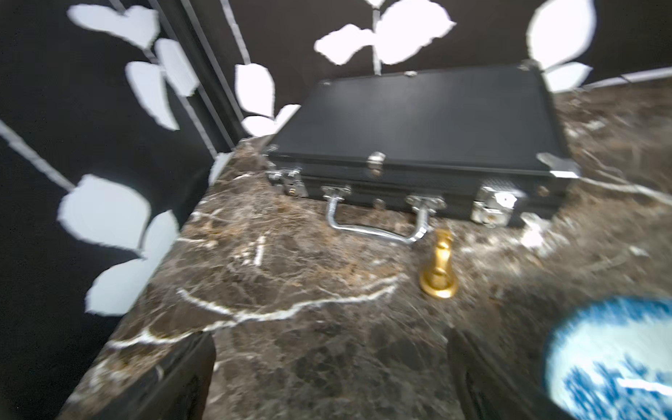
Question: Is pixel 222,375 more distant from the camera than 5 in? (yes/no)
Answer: Yes.

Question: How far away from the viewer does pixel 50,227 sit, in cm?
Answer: Pixel 50,227 sits about 22.7 cm away.

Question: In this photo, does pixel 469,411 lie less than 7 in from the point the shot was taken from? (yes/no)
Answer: Yes.

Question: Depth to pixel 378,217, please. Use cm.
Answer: Approximately 27.0 cm.

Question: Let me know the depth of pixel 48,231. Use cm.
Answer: Depth: 22.5 cm.

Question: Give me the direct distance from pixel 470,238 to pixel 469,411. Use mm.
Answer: approx 168 mm

